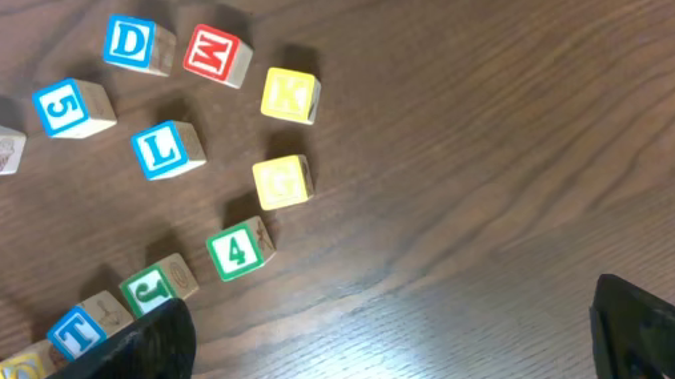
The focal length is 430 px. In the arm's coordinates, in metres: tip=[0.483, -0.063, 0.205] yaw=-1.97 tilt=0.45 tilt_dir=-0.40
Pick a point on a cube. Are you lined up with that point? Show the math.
Cube: at (219, 55)
Spot straight below the gripper: (380, 221)
Offset right in the image ≈ -0.104 m
Offset up in the image ≈ 0.108 m
Image right, in the arm's axes = (cos(yaw), sin(yaw)) = (cos(-1.97), sin(-1.97)) = (-0.389, -0.921)
Image up, in the arm's axes = (-sin(yaw), cos(yaw)) = (0.921, -0.389)
Move = offset right * image right + offset up * image up = -0.104 * (-0.389, -0.921) + 0.108 * (0.921, -0.389) = (0.140, 0.054) m
Target = tip + move = (0.483, -0.063) + (0.140, 0.054) = (0.623, -0.009) m
Distance to move = sqrt(0.140^2 + 0.054^2) = 0.150 m
Lined up (within 0.02 m)? 0.150 >= 0.02, so no
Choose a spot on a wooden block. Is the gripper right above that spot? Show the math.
Wooden block: at (281, 174)
Spot straight below the gripper: (380, 221)
Offset right in the image ≈ -0.063 m
Offset up in the image ≈ 0.032 m
Image right, in the arm's axes = (cos(yaw), sin(yaw)) = (cos(-1.97), sin(-1.97)) = (-0.389, -0.921)
Image up, in the arm's axes = (-sin(yaw), cos(yaw)) = (0.921, -0.389)
Move = offset right * image right + offset up * image up = -0.063 * (-0.389, -0.921) + 0.032 * (0.921, -0.389) = (0.054, 0.046) m
Target = tip + move = (0.483, -0.063) + (0.054, 0.046) = (0.537, -0.017) m
Distance to move = sqrt(0.054^2 + 0.046^2) = 0.071 m
Lined up (within 0.02 m)? 0.071 >= 0.02, so no
